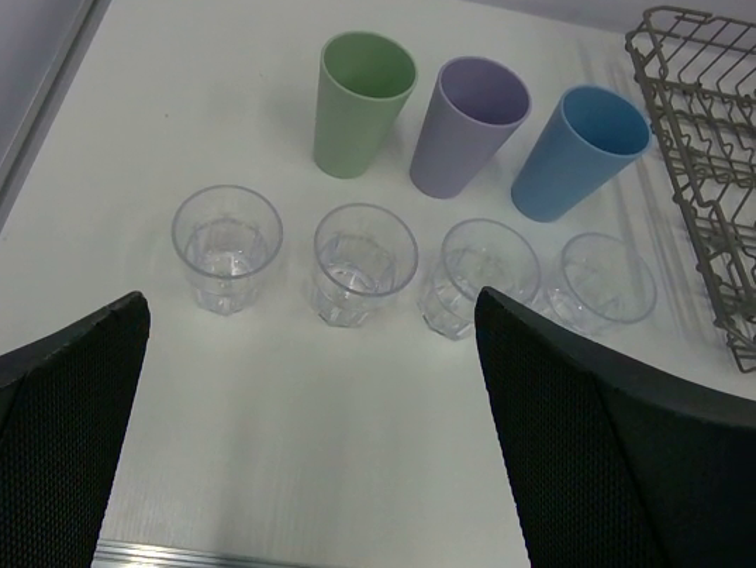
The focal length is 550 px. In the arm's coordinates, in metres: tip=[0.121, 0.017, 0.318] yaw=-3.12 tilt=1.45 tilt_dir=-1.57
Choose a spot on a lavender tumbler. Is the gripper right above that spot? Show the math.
Lavender tumbler: pixel (479, 102)
Where the gripper would land: (246, 482)
Error right in the image ≈ 0.203 m
Error up in the image ≈ 0.333 m
Image right, in the arm's axes = (cos(yaw), sin(yaw)) = (cos(-3.12), sin(-3.12)) = (-1.000, -0.022)
Image up, in the arm's axes = (-sin(yaw), cos(yaw)) = (0.022, -1.000)
Move = error right · image right + error up · image up = 0.203 · (-1.000, -0.022) + 0.333 · (0.022, -1.000) = (-0.196, -0.337) m
Goal = tip + move = (0.121, 0.017) + (-0.196, -0.337) = (-0.075, -0.320) m
Length of the move = √((-0.196)² + (-0.337)²) = 0.390 m
Lined up (within 0.02 m)? 0.390 ≥ 0.02, so no
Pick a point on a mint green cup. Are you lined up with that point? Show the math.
Mint green cup: pixel (366, 81)
Where the gripper would land: (246, 482)
Error right in the image ≈ 0.092 m
Error up in the image ≈ 0.350 m
Image right, in the arm's axes = (cos(yaw), sin(yaw)) = (cos(-3.12), sin(-3.12)) = (-1.000, -0.022)
Image up, in the arm's axes = (-sin(yaw), cos(yaw)) = (0.022, -1.000)
Move = error right · image right + error up · image up = 0.092 · (-1.000, -0.022) + 0.350 · (0.022, -1.000) = (-0.084, -0.352) m
Goal = tip + move = (0.121, 0.017) + (-0.084, -0.352) = (0.037, -0.335) m
Length of the move = √((-0.084)² + (-0.352)²) = 0.362 m
Lined up (within 0.02 m)? 0.362 ≥ 0.02, so no
